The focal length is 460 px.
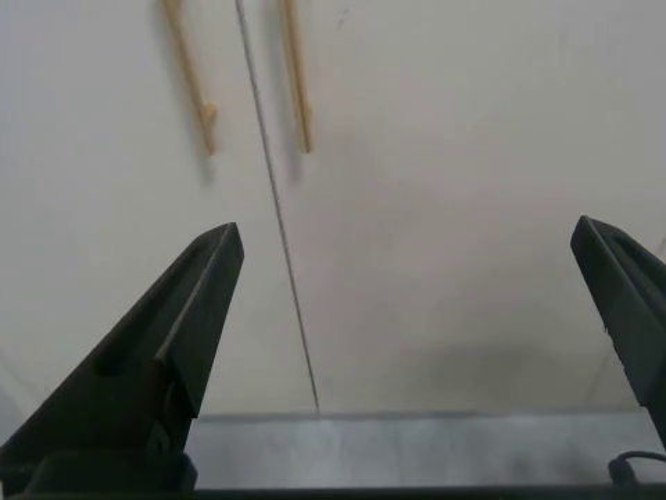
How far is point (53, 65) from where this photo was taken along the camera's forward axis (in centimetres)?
34.4

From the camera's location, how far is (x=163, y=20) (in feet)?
1.04

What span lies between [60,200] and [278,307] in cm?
22.9

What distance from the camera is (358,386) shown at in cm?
61.4

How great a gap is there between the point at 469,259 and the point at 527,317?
12.7 centimetres

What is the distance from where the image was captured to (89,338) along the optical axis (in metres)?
0.55

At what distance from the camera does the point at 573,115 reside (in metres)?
0.35

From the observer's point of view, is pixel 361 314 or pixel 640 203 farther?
pixel 361 314

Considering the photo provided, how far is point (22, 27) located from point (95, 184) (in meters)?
0.13

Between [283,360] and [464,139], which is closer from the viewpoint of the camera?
[464,139]

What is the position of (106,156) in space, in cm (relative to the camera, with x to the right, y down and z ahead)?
(-18.8, -7.8, 39.1)

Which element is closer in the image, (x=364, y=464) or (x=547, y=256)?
(x=547, y=256)

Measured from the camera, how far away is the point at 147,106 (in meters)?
0.36

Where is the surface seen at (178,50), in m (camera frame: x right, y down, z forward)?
(-0.106, -0.138, 0.321)

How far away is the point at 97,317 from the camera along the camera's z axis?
0.52 m

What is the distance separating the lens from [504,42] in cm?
31.7

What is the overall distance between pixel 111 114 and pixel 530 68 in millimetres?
327

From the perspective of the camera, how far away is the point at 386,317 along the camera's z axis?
0.52m

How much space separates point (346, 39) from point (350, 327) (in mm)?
319

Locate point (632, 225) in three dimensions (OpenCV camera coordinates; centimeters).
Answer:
(30.0, -2.5, 41.9)

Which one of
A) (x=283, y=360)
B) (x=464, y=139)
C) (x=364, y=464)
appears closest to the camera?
(x=464, y=139)

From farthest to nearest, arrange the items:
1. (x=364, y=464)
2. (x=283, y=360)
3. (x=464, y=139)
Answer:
1. (x=364, y=464)
2. (x=283, y=360)
3. (x=464, y=139)

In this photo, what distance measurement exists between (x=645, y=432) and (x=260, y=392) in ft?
2.13
